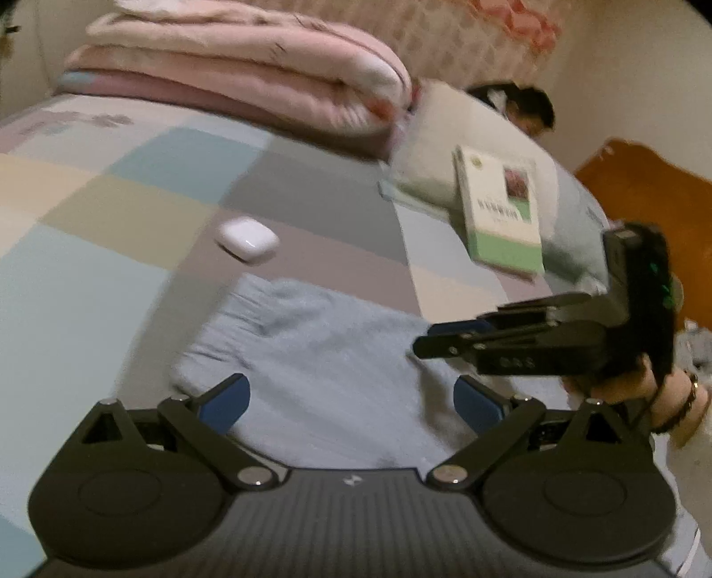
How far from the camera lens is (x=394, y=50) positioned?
165.8 centimetres

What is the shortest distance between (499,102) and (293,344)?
1230 mm

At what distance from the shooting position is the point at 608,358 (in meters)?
0.152

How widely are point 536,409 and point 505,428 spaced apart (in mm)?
17

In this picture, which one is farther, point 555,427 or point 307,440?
point 307,440

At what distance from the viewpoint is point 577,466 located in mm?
51

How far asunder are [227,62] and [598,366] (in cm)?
76.2

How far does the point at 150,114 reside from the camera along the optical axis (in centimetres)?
49.7

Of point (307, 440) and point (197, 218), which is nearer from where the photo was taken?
point (307, 440)

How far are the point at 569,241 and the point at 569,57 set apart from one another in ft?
6.924

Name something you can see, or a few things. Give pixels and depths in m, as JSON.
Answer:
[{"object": "green-and-white book", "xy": [503, 212], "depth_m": 0.541}, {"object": "white pillow", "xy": [444, 134], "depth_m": 0.588}, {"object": "folded pink quilt", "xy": [249, 75], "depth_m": 0.541}, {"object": "light blue garment", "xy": [320, 356], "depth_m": 0.239}, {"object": "checked bed sheet", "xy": [133, 186], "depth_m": 0.310}, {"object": "white earbud case", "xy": [247, 240], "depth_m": 0.294}]

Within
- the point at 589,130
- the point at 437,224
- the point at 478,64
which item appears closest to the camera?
the point at 437,224

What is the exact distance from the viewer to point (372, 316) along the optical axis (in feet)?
0.948

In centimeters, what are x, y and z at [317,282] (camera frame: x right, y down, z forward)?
(-3.2, -1.6, 31.3)

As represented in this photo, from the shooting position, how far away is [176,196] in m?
0.327

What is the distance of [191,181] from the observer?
361 millimetres

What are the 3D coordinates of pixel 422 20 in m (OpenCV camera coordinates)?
(0.446, -1.746, 1.489)

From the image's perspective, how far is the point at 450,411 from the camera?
24.7 cm
